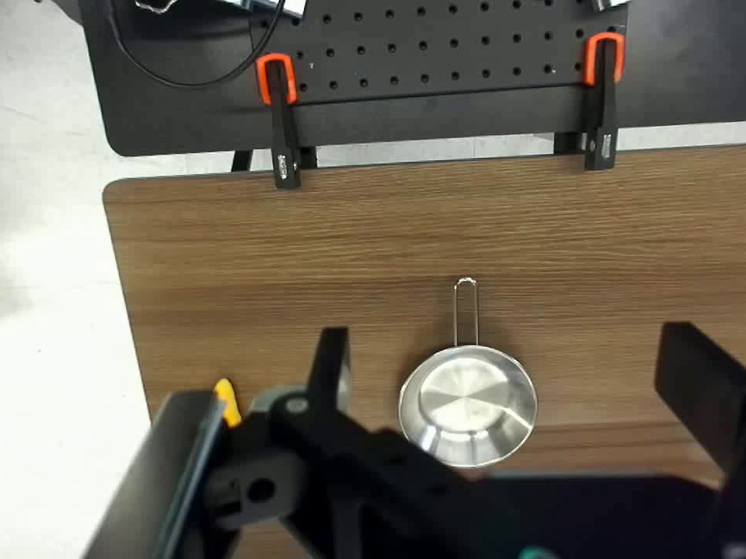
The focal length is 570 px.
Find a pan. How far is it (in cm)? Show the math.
Pixel: (468, 400)
Edge pixels: (430, 356), (537, 411)
Span in the image = √((537 - 430)² + (411 - 356)²) = 120 px
True span ≈ 12.2 cm
Distance = focal length · true span / span in the image = 570 · 12.2 / 120 = 58.0 cm
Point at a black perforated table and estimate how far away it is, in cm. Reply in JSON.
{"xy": [424, 69], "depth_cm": 46.4}
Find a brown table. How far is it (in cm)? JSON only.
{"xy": [594, 233], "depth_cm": 52.9}
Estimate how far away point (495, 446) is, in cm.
59.0
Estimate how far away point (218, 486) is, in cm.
10.4
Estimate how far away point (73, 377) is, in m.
1.363
